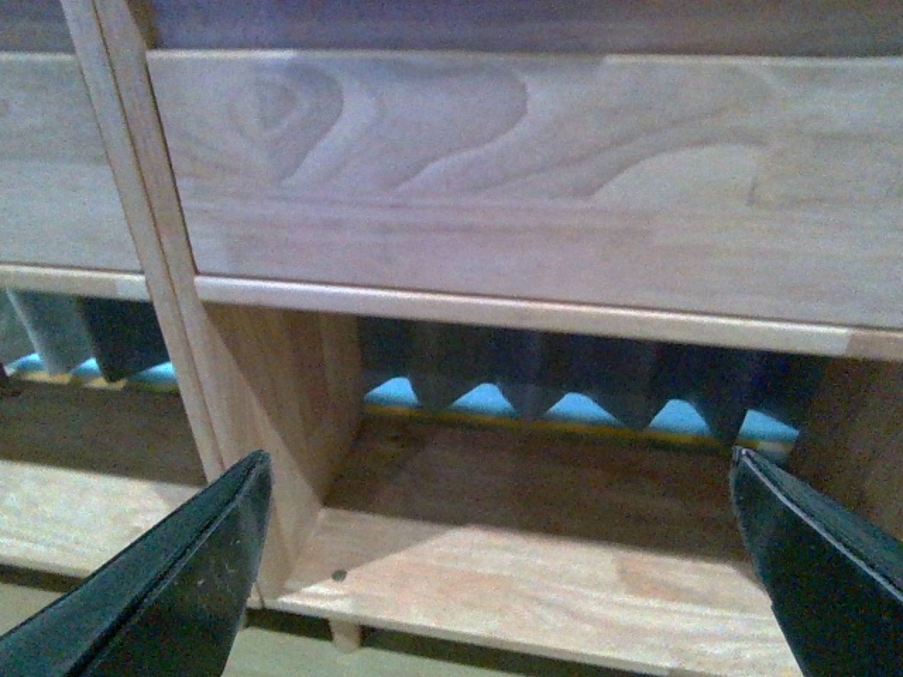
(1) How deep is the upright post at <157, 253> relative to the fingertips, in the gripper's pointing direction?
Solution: 27.3 centimetres
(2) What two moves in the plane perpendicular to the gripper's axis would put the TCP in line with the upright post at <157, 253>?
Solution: left 20.3 centimetres, down 6.2 centimetres
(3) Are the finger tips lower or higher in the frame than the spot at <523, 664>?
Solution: higher
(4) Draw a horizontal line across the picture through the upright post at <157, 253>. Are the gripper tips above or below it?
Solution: below
